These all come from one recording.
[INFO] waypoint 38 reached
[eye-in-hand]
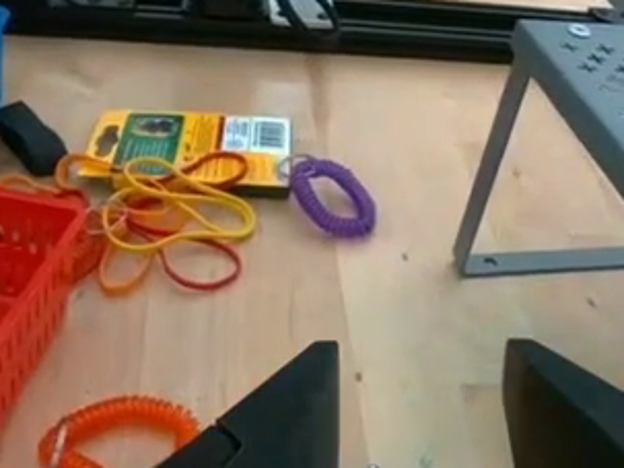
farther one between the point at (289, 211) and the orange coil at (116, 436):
The point at (289, 211)
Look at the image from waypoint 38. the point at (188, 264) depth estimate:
0.339 metres
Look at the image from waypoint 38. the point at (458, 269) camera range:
0.350 metres
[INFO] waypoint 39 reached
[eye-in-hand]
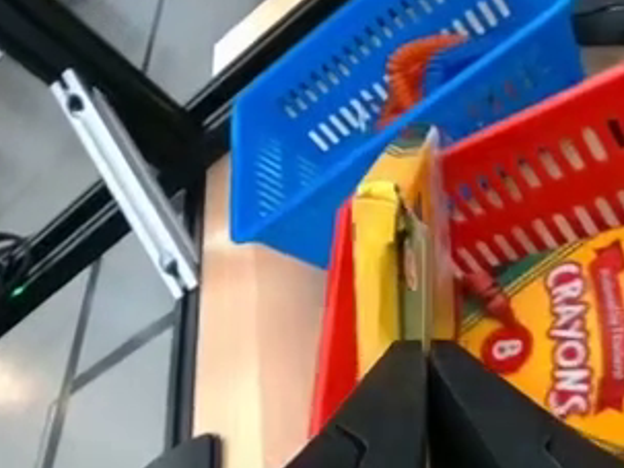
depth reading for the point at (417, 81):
0.278 metres
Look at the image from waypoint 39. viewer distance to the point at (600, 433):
0.174 metres
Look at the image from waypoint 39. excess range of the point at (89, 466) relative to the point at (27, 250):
1.441 metres
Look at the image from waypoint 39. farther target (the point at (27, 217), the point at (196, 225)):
The point at (27, 217)
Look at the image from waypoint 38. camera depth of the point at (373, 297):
0.333 metres
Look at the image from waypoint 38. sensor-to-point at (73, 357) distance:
0.292 metres
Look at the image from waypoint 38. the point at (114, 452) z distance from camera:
0.260 metres
